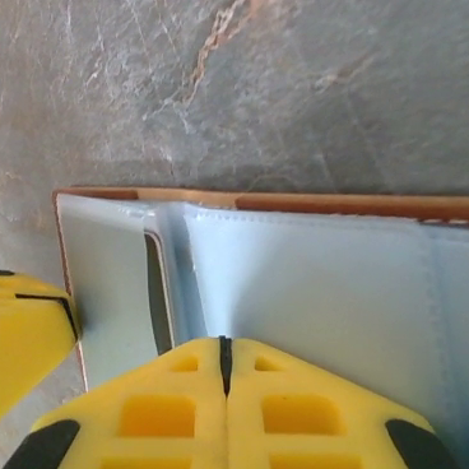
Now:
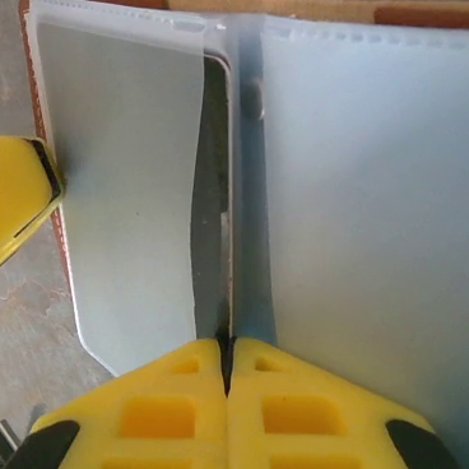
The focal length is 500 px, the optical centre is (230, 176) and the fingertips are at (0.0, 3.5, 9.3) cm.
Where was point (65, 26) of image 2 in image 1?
[75, 215]
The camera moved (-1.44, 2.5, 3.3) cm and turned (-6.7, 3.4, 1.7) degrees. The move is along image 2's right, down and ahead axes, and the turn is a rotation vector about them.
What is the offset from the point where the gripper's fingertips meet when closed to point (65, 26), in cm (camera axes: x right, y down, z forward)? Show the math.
Match in image 1: (75, 215)
Lens distortion: small
With the camera's turn undone = (75, 215) rotated by (6.7, -3.4, -1.7) degrees = (43, 162)
Parallax in y = 162 - 26 = 136 px
Pixels from centre = 162 - 176 = -14 px
Depth = (focal length * move down - pixels from centre * move ahead) / parallax = (500 * 2.5 - (-14) * 3.3) / 136 = (1250 - (-46.2)) / 136 = 1296.2 / 136 = 9.5 cm
Right of the camera = (x - centre x) * depth / focal length = (65 - 230) * 9.5 / 500 = -3.1 cm
Down from the camera = (y - centre y) * depth / focal length = (26 - 176) * 9.5 / 500 = -2.9 cm
From the fingertips = (right, down, depth) - fingertips = (-3.1, -2.9, 9.5) - (0.0, 3.5, 9.3) = (-3.1, -6.4, 0.2) cm
Is that point where the fingertips would close? no
